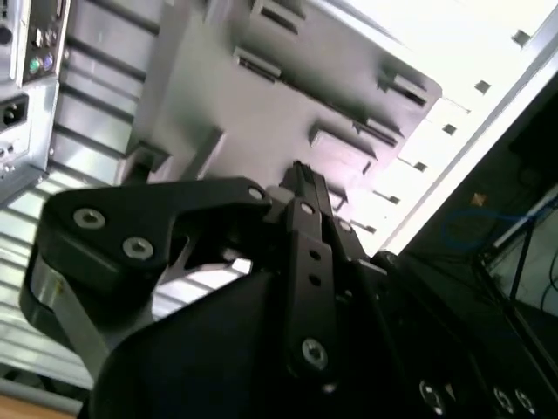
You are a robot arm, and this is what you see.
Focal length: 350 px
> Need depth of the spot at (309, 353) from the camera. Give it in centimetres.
approximately 6.6 cm
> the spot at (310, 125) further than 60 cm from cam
no
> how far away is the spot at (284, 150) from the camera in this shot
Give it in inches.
approximately 11.9 in
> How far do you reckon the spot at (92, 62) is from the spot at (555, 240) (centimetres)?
approximately 142.3 cm
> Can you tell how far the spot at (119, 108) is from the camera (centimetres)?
approximately 29.7 cm
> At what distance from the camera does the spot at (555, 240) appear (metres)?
approximately 1.159 m
